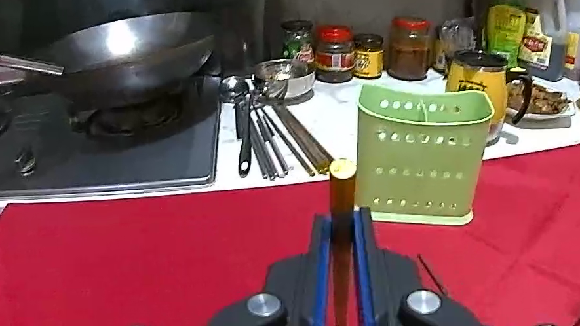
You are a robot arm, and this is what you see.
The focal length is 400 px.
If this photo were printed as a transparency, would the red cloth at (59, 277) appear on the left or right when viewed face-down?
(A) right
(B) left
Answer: A
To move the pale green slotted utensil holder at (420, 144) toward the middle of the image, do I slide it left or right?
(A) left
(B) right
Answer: A
